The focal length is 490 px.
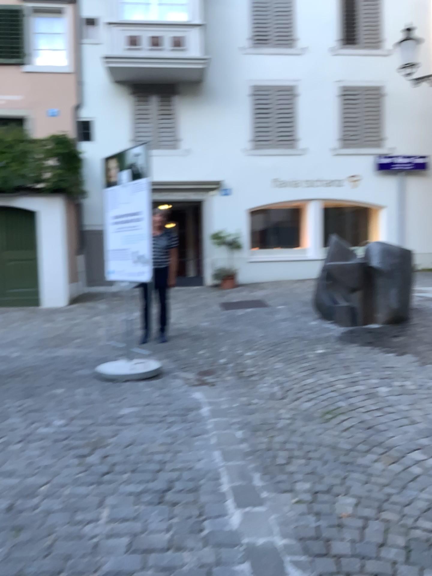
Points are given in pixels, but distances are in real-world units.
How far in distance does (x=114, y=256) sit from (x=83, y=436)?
207 centimetres

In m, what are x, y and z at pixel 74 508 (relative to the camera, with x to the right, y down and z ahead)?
(-0.70, 1.13, 2.42)

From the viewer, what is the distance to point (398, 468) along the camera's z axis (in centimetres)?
275

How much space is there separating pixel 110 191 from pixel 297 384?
2628 millimetres

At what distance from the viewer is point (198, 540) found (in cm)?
214

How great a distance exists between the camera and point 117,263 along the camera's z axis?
16.2 feet

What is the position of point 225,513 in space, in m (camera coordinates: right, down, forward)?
(0.05, 1.12, 2.36)

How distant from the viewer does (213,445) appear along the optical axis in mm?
3160

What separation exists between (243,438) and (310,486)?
2.43 ft

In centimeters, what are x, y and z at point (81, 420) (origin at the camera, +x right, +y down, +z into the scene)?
(-100, 104, 363)

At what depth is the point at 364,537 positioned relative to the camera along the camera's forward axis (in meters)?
2.12

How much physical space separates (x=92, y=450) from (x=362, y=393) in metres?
2.19

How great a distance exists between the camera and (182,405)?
3.97m

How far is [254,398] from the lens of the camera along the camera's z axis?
407cm

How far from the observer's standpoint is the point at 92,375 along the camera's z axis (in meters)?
4.86

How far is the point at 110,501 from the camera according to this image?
8.12 feet
